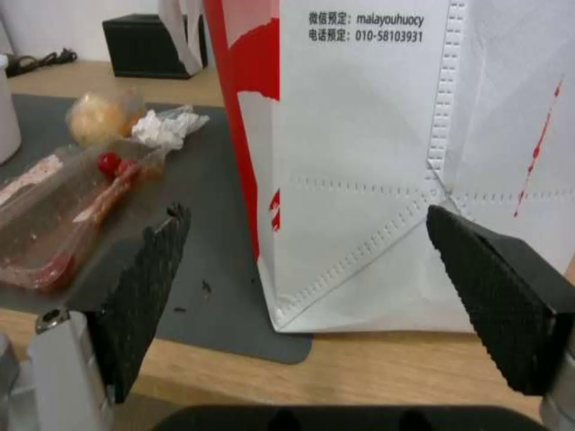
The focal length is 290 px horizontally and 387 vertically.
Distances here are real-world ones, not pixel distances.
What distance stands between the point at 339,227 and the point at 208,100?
19.52 inches

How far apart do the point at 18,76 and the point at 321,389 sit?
3.153 feet

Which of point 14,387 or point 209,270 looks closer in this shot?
point 14,387

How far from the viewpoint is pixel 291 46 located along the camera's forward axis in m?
0.155

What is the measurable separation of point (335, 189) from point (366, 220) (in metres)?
0.024

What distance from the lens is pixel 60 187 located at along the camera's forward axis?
1.095ft

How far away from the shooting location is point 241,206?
0.352 meters

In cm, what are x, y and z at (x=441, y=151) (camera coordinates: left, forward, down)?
(-8.5, 16.0, -2.7)

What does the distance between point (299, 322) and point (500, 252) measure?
14.8 centimetres

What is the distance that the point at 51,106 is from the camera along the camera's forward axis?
0.583 m

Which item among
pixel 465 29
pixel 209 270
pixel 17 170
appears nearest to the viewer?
pixel 465 29

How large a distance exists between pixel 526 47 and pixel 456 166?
0.051 meters

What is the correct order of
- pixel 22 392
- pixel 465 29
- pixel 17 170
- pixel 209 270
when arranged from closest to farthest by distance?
pixel 22 392
pixel 465 29
pixel 209 270
pixel 17 170

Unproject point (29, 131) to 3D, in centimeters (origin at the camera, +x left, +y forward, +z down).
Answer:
(44.5, 49.9, -11.2)

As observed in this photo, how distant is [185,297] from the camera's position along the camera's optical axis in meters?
0.259

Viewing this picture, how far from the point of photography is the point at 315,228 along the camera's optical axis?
7.40 inches

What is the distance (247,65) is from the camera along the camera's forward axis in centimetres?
17.4

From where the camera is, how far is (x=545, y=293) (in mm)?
74

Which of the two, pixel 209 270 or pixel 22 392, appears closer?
pixel 22 392

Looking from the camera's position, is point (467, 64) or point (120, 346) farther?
point (467, 64)

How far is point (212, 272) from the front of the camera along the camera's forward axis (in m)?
0.277

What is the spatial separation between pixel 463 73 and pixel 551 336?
11.2cm

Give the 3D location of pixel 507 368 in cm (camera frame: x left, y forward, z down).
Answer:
(-6.4, 8.4, 3.3)
